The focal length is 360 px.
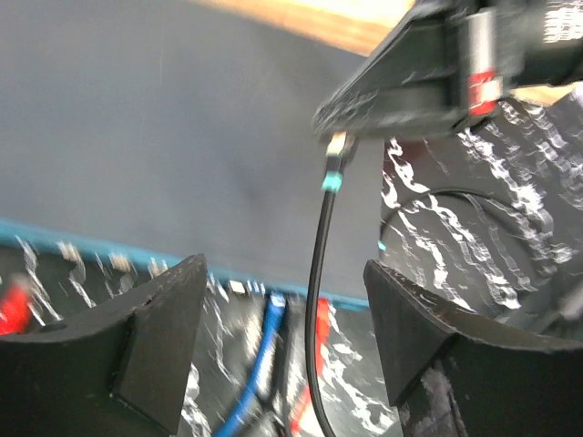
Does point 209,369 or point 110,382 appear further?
point 209,369

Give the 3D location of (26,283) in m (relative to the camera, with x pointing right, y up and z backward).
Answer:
(-0.217, -0.050, -0.286)

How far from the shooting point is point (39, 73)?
0.305 meters

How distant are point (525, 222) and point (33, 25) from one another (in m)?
0.579

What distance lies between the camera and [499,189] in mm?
461

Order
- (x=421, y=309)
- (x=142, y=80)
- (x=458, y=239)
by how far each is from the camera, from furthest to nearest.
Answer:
(x=458, y=239) → (x=142, y=80) → (x=421, y=309)

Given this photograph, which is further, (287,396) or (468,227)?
(468,227)

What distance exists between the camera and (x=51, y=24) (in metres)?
0.324

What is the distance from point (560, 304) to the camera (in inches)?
16.69

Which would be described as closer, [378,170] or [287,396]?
[287,396]

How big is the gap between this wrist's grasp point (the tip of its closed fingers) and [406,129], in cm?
11.0

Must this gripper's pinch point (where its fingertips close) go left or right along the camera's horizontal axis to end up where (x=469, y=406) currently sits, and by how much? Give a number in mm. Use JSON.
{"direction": "right", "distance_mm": 36}

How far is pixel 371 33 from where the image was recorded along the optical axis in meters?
0.444

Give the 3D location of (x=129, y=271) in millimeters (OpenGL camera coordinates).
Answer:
(-143, -44, -310)

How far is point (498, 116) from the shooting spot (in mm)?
509

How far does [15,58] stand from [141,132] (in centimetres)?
12.3

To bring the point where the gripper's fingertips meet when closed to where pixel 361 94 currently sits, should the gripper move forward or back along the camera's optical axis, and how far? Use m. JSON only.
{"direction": "forward", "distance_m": 0.052}

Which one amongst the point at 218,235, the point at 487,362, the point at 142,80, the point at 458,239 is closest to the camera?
the point at 487,362

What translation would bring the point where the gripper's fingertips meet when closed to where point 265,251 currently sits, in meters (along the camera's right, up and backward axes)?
(-0.021, -0.006, -0.155)

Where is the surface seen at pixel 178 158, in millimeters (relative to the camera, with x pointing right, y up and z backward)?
(-101, 56, -312)

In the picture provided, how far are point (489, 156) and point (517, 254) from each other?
137 mm

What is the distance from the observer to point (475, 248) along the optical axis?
16.47 inches

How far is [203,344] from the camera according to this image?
0.306 m

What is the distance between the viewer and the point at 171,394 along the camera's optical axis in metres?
0.105

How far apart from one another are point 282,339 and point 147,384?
0.249 meters

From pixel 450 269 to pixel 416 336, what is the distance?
338 millimetres

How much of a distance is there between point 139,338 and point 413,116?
0.171 meters
